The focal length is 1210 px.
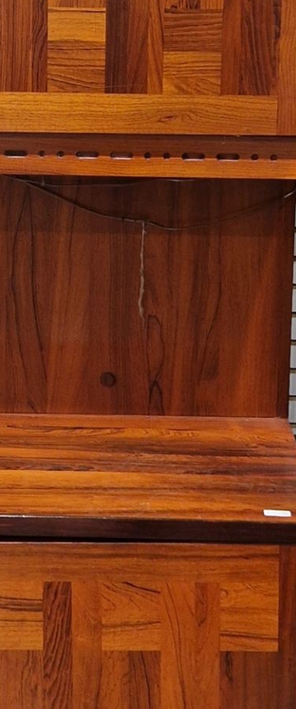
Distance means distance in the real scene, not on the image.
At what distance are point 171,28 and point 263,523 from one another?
813 millimetres

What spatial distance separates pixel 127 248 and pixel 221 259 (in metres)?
0.18

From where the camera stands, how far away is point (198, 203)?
2.29m

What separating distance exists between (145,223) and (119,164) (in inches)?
11.8

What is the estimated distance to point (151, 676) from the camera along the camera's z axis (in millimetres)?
2056

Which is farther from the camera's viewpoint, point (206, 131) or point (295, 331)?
point (295, 331)

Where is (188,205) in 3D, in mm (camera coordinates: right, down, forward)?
(77, -284, 2288)

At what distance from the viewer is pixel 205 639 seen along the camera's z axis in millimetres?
2044

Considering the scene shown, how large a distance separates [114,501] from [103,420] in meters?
0.38

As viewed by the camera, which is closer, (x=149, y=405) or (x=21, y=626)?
(x=21, y=626)

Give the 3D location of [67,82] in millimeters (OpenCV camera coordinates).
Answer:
(-132, -447, 1949)

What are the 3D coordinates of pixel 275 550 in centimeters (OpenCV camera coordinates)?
(21, 31, 201)

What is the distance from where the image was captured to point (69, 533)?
199cm

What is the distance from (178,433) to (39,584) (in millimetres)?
458

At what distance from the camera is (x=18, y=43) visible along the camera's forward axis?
193cm

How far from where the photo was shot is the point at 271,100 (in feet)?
6.44

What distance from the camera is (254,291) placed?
235 centimetres

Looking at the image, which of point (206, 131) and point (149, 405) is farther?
point (149, 405)

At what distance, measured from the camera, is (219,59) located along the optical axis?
194cm

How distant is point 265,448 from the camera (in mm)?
2282

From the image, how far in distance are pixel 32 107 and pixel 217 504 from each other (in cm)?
72
